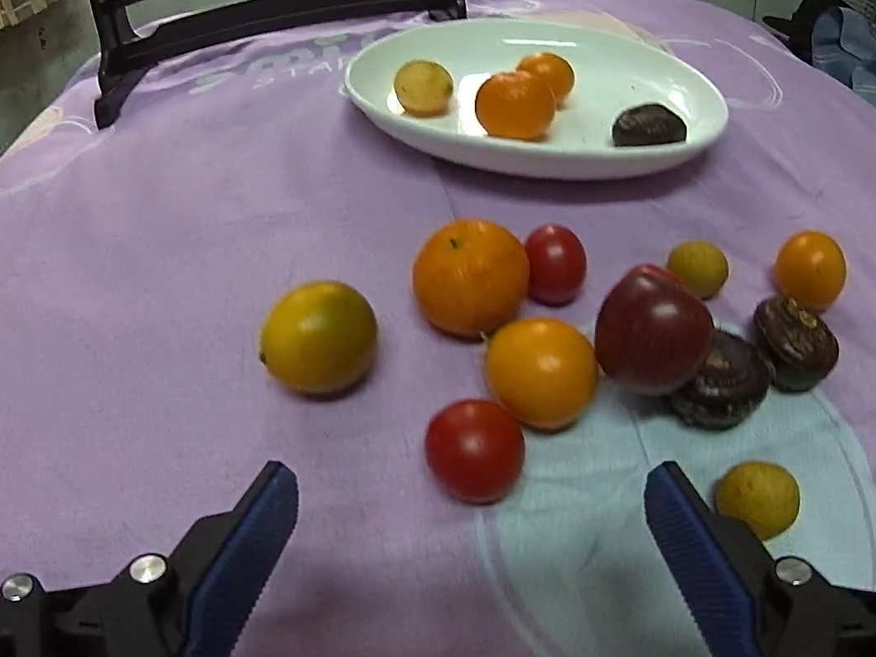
1. Which side of the yellow-green citrus, left or right from the camera's view, can a gripper come in from sideways with no risk of bumping the red tomato @ 473,450?
Left
2. If a card slides sideways across the lens and the small yellow fruit @ 758,499 is still visible after the yellow-green citrus is hidden, which side did the card come from, left or right?
Left
3. Which direction, left or right as seen in the image, should the small yellow fruit @ 758,499 be nudged to get it closer to the red tomato @ 473,450?
Left
